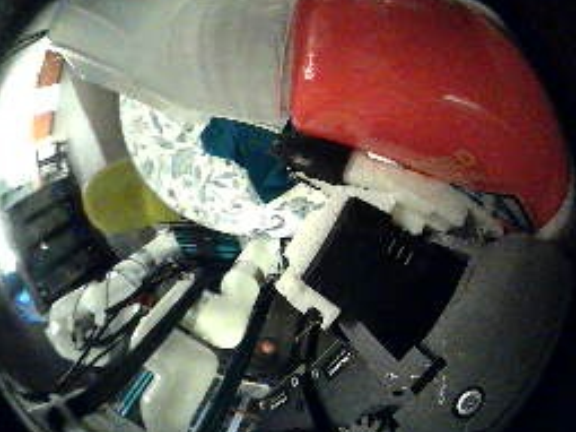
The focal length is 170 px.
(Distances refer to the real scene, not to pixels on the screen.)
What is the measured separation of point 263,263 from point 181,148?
1.302 ft

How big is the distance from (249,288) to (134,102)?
0.688 meters

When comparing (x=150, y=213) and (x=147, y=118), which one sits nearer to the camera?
(x=147, y=118)

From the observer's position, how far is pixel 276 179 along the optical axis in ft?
1.045

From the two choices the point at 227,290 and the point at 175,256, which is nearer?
the point at 227,290

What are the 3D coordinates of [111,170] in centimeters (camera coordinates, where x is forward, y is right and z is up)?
(67.1, -101.0, 28.6)

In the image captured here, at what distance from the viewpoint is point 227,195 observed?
441 millimetres

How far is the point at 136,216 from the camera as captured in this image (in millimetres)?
905

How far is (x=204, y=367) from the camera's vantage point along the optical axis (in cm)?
21.7

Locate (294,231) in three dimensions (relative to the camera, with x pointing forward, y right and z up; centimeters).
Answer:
(44.6, 1.8, -4.1)

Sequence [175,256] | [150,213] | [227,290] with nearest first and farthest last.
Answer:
[227,290] → [175,256] → [150,213]

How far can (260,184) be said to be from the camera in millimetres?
352

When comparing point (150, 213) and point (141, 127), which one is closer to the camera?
point (141, 127)

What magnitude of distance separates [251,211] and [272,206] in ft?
0.193

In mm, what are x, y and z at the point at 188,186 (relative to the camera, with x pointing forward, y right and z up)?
(454, -289, 90)

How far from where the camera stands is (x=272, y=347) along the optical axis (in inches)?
91.63

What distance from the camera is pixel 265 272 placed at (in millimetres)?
454

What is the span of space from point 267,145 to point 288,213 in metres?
0.186

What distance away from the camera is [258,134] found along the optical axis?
279 millimetres

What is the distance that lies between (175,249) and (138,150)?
17.09 inches

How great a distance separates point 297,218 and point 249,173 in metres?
0.164

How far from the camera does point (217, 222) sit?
0.485 m

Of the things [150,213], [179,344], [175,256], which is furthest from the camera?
[150,213]
